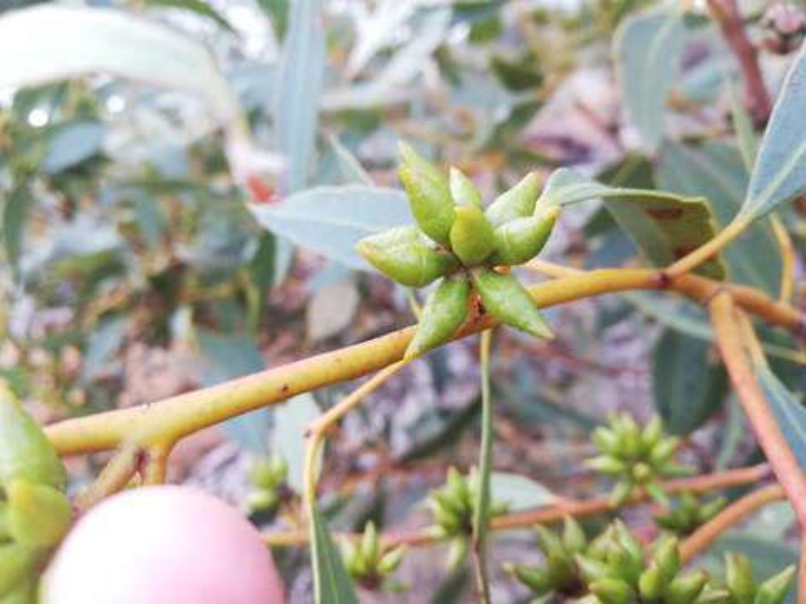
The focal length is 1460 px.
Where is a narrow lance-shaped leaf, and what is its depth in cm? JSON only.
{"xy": [643, 217], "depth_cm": 17.6}
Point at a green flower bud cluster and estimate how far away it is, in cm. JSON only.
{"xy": [462, 250], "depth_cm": 14.2}
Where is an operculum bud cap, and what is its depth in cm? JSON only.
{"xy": [407, 257], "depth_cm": 14.3}
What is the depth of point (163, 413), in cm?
13.8
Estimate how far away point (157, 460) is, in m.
0.137
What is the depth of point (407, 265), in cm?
14.3
